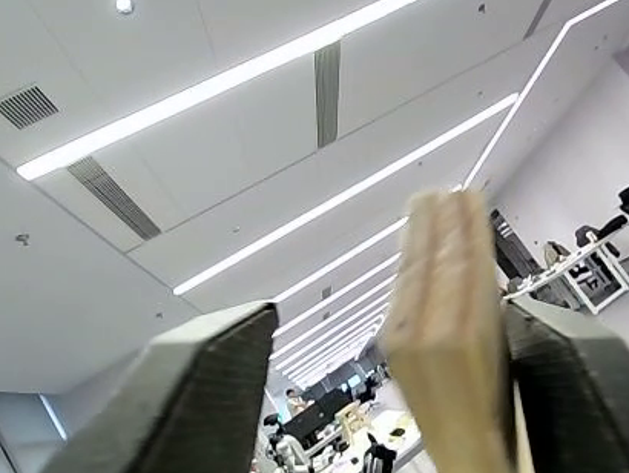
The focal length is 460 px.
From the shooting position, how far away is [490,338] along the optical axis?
0.207 ft

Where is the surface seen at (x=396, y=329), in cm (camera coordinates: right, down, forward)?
(1.2, 1.4, 6.7)

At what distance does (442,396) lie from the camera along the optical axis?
0.217 feet

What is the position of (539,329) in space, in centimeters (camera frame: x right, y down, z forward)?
(3.9, 1.6, 7.6)

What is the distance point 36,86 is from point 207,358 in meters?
2.284

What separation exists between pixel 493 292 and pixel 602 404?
0.071ft

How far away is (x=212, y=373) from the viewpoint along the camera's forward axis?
0.242ft

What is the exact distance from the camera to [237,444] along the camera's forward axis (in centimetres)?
7.9

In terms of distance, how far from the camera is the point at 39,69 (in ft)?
6.513

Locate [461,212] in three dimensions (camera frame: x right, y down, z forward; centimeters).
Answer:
(2.8, -0.5, 8.5)

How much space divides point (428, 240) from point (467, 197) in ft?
0.050

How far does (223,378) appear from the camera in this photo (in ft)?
0.252

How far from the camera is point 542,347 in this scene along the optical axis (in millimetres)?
75

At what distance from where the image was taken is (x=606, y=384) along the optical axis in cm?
5.9

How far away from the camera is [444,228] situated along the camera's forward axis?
83 millimetres
